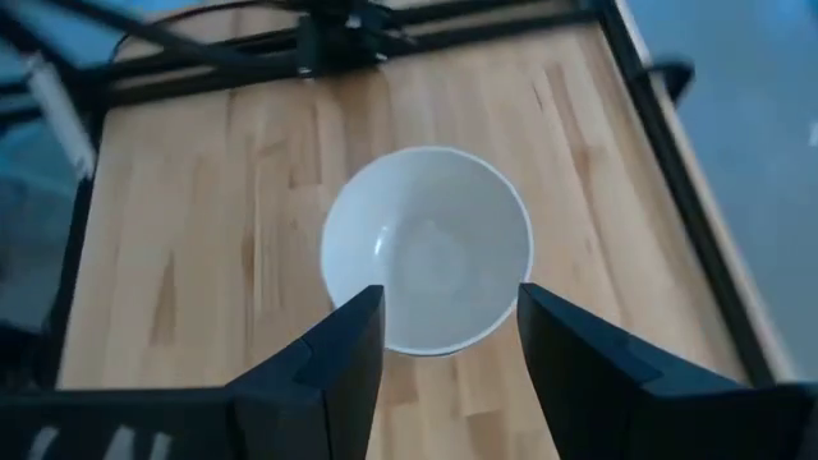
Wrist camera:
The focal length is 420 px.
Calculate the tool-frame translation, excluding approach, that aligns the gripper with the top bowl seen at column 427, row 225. You'd move 0.2 cm to the left and 6.2 cm down.
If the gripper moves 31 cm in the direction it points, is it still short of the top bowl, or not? No.
